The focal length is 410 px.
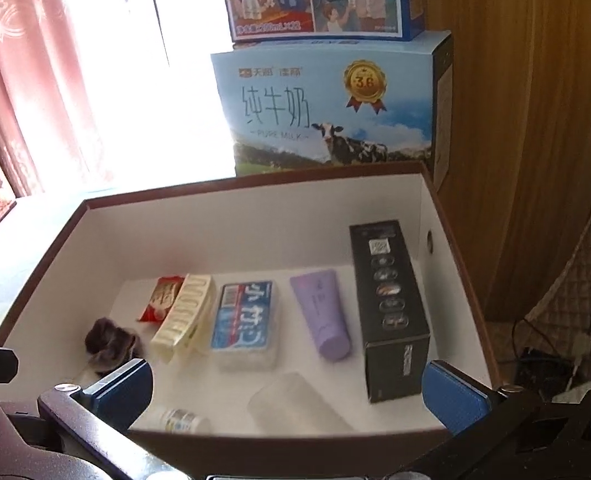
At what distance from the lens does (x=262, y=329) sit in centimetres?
34.1

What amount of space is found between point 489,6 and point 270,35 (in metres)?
0.320

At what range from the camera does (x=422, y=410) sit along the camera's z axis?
0.292 m

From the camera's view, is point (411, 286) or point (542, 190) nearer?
point (411, 286)

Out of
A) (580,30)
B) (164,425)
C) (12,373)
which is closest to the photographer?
(12,373)

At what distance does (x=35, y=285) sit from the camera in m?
0.306

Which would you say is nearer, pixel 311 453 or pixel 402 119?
pixel 311 453

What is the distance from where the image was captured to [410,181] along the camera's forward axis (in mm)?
361

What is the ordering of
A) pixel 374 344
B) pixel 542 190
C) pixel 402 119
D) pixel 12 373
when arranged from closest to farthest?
pixel 12 373 < pixel 374 344 < pixel 402 119 < pixel 542 190

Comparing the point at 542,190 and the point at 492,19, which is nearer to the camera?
the point at 492,19

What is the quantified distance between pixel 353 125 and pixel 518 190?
404 millimetres

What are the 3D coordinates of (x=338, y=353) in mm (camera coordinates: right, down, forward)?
(36, 94, 334)

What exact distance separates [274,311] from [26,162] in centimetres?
162.8

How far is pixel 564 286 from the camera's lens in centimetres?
66.8

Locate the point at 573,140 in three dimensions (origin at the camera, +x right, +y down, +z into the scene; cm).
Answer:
(48.9, -18.3, 59.5)

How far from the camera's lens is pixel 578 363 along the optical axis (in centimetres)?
56.5

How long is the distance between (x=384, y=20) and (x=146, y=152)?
1460 millimetres

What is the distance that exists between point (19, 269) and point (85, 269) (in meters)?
0.235

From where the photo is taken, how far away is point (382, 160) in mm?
452

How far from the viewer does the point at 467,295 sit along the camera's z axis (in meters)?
0.239

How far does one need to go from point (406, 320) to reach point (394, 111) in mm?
236

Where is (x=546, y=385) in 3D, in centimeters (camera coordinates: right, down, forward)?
(40.8, 22.9, 54.8)

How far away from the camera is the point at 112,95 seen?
1413 mm
